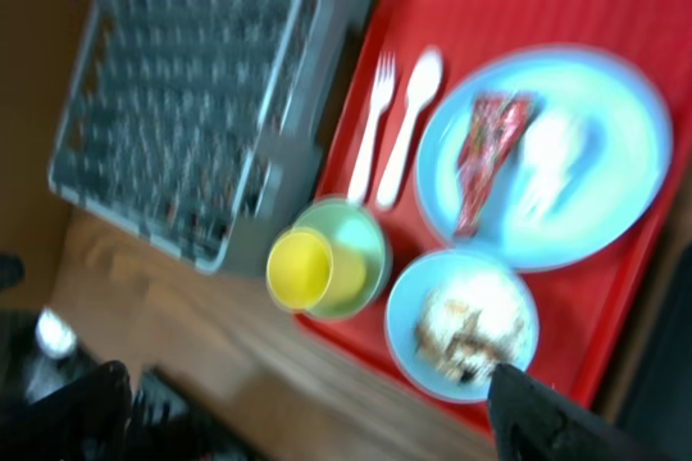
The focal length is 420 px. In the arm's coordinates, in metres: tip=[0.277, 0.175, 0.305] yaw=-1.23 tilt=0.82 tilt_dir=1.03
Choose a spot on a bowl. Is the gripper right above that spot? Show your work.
Bowl: pixel (445, 268)
Where the gripper would land: (517, 326)
Error right in the picture ≈ -0.054 m
Error up in the picture ≈ 0.049 m
Picture right, in the arm's axes = (cos(yaw), sin(yaw)) = (cos(-1.23), sin(-1.23)) = (0.334, -0.942)
Picture up, in the arm's axes = (-sin(yaw), cos(yaw)) = (0.942, 0.334)
Move = error right × picture right + error up × picture up = -0.054 × (0.334, -0.942) + 0.049 × (0.942, 0.334) = (0.028, 0.067) m
New position = tip + move = (0.277, 0.175) + (0.028, 0.067) = (0.305, 0.242) m
Length of the move = √(0.028² + 0.067²) = 0.073 m
Lined up (within 0.02 m)? 0.073 ≥ 0.02, so no
